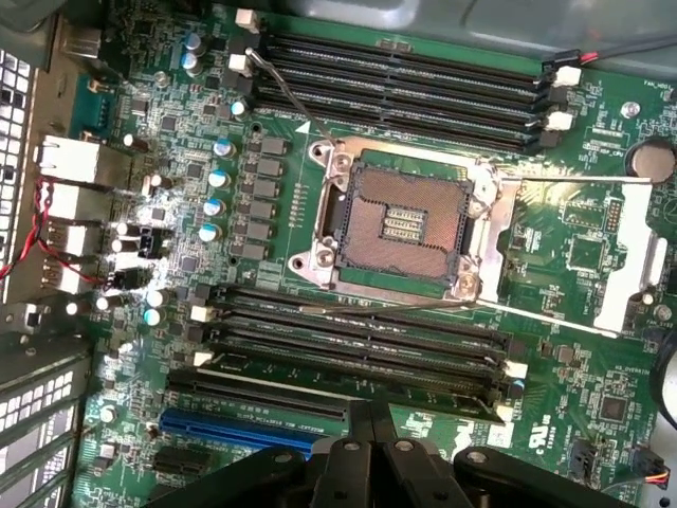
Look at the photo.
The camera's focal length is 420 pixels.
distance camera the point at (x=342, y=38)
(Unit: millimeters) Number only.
201
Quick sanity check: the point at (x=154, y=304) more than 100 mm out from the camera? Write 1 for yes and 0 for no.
1
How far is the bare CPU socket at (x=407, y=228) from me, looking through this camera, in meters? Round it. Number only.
0.20
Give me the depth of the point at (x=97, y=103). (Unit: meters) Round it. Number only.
0.20
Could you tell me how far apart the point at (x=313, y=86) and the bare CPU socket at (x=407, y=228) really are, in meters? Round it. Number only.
0.08
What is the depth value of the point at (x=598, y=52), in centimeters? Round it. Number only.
19
